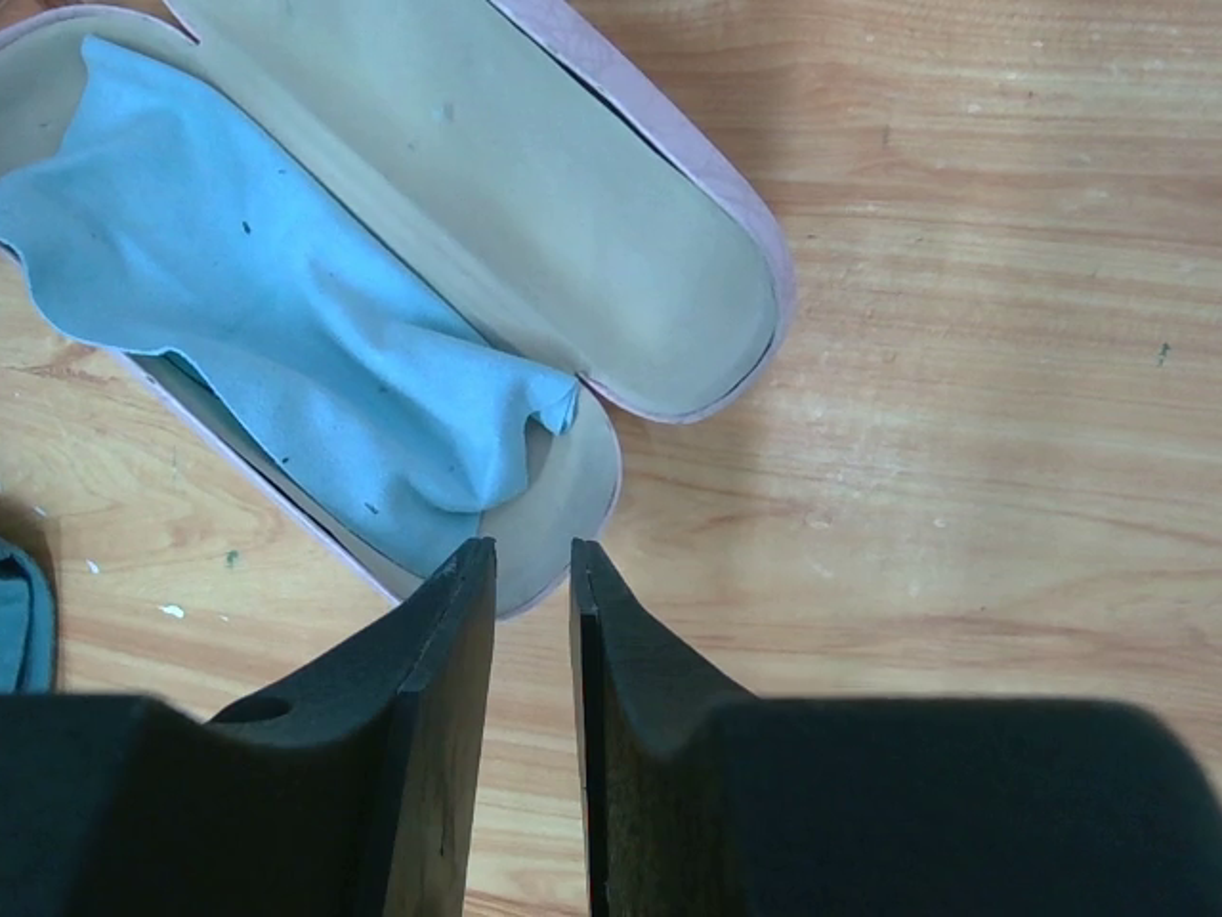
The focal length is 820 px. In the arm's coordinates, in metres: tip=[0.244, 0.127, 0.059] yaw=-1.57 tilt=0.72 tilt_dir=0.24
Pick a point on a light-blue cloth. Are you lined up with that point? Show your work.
Light-blue cloth: pixel (197, 256)
Spot straight below the gripper: (555, 532)
Offset right in the picture ~ -0.077 m
Offset up in the picture ~ 0.055 m
Picture right, in the arm's axes = (cos(yaw), sin(yaw)) = (cos(-1.57), sin(-1.57)) = (0.001, -1.000)
Picture up, in the arm's axes = (-sin(yaw), cos(yaw)) = (1.000, 0.001)
Move = offset right * picture right + offset up * picture up = -0.077 * (0.001, -1.000) + 0.055 * (1.000, 0.001) = (0.055, 0.077) m
Target = tip + move = (0.244, 0.127) + (0.055, 0.077) = (0.299, 0.204) m
Distance to move = sqrt(0.055**2 + 0.077**2) = 0.095 m
Lined up (within 0.02 m)? 0.095 >= 0.02, so no
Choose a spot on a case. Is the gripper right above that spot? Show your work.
Case: pixel (489, 134)
Spot straight below the gripper: (555, 532)
Offset right in the picture ~ -0.016 m
Offset up in the picture ~ 0.080 m
Picture right, in the arm's axes = (cos(yaw), sin(yaw)) = (cos(-1.57), sin(-1.57)) = (0.001, -1.000)
Picture up, in the arm's axes = (-sin(yaw), cos(yaw)) = (1.000, 0.001)
Move = offset right * picture right + offset up * picture up = -0.016 * (0.001, -1.000) + 0.080 * (1.000, 0.001) = (0.080, 0.016) m
Target = tip + move = (0.244, 0.127) + (0.080, 0.016) = (0.324, 0.143) m
Distance to move = sqrt(0.080**2 + 0.016**2) = 0.082 m
Lined up (within 0.02 m)? 0.082 >= 0.02, so no
